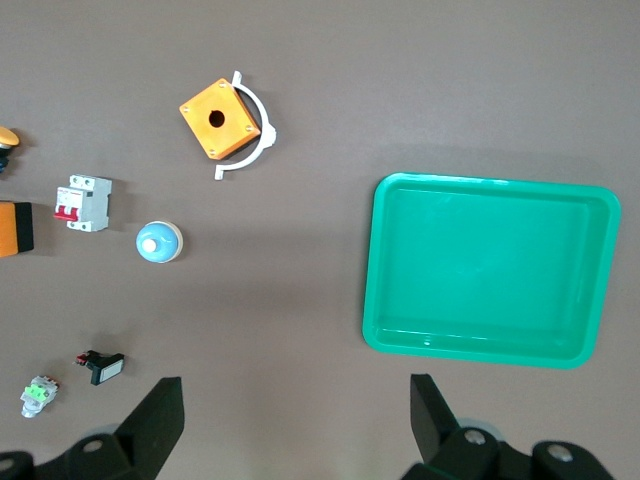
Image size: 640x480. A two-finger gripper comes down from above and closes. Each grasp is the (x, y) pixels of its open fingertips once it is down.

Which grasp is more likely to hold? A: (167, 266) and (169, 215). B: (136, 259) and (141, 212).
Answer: A

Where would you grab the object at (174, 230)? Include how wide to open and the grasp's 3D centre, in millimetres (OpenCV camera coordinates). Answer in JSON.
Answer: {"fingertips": [[153, 215], [173, 265]], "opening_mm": 80, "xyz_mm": [-239, -1, 582]}

